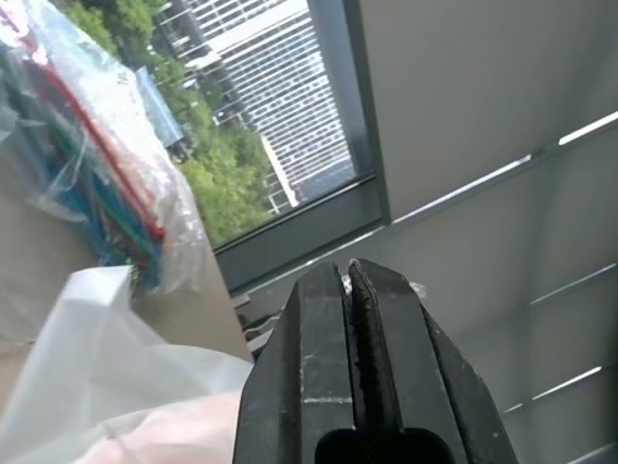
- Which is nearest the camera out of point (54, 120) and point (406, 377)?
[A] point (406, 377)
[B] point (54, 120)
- A
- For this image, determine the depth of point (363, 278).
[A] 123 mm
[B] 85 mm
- B
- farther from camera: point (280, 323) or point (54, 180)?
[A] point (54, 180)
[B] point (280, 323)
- A
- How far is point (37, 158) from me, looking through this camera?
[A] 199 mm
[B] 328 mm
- B
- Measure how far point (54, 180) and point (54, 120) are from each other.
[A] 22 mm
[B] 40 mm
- B
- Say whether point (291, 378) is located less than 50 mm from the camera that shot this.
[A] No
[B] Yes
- A
